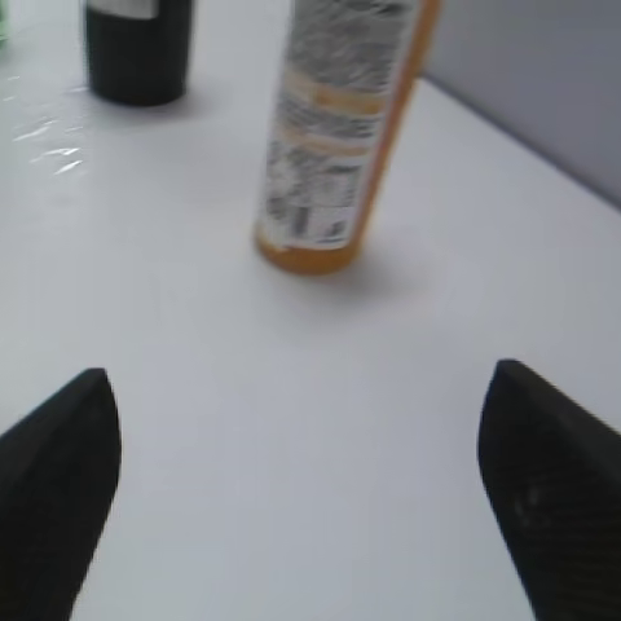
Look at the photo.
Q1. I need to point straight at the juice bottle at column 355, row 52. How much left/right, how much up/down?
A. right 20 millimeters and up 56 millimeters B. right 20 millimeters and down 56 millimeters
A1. A.

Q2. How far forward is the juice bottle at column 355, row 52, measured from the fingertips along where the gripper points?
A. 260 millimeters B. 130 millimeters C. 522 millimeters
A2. B.

